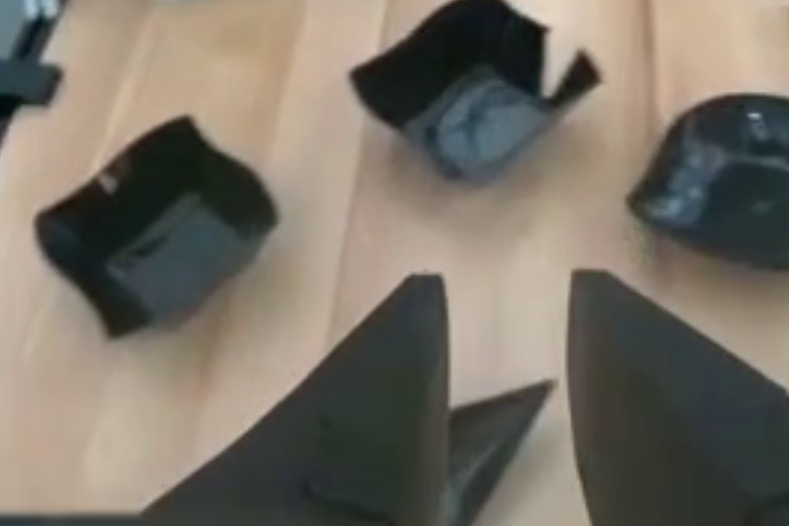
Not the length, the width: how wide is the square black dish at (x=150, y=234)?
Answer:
3.3 inches
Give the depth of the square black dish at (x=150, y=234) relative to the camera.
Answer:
16.1 inches
